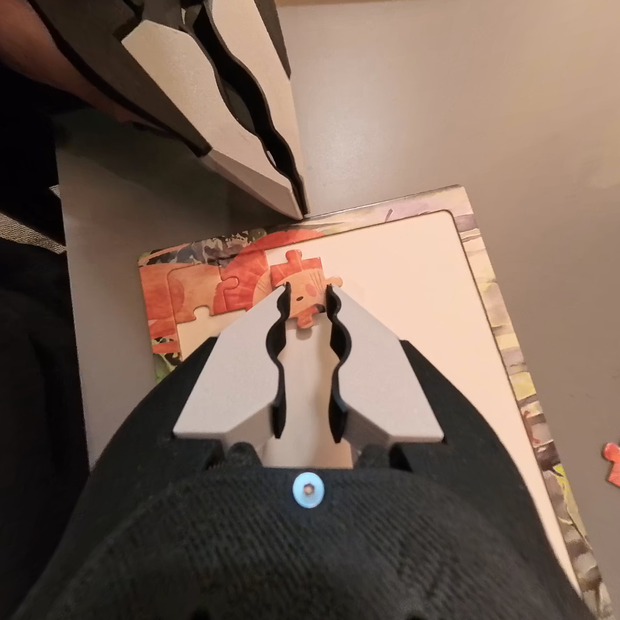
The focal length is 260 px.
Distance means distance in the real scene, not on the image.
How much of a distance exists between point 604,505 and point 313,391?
0.577ft

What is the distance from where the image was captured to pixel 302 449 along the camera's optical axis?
0.15m

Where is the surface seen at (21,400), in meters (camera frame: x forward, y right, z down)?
(0.133, -0.147, 0.046)

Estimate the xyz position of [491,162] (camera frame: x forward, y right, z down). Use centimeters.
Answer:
(17.9, 12.5, -10.2)

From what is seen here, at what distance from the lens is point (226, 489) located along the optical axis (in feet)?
0.16

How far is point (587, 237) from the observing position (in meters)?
0.17

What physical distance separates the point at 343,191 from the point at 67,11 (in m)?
0.14

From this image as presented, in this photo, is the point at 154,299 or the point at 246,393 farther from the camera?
the point at 154,299

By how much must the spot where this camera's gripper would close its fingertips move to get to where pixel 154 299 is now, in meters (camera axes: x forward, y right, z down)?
(0.010, -0.097, 0.008)

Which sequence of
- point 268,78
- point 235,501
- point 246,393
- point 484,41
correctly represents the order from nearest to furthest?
point 235,501
point 246,393
point 268,78
point 484,41

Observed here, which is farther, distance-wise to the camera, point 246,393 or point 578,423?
point 578,423

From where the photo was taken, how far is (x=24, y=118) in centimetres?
17.6

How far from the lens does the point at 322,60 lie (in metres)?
0.19

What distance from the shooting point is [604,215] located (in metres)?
0.17

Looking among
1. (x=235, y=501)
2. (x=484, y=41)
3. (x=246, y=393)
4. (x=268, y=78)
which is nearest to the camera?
(x=235, y=501)

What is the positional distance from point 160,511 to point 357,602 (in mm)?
35

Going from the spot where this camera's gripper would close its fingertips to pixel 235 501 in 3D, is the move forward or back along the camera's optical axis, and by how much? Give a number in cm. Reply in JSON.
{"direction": "back", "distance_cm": 10.4}

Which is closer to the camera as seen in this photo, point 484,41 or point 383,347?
point 383,347

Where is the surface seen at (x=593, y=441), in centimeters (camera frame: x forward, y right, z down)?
(15.3, 16.6, 7.7)

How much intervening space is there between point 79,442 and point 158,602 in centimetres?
16.0

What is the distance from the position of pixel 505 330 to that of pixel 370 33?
0.767ft

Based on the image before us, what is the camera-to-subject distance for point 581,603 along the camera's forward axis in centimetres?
4.1

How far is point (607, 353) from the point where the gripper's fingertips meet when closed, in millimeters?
188

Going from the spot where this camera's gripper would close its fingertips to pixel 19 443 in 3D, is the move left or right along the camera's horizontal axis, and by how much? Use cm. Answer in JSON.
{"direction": "left", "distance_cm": 14.1}

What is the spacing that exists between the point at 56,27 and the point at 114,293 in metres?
0.12

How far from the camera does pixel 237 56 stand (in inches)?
4.48

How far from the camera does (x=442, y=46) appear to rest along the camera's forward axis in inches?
7.58
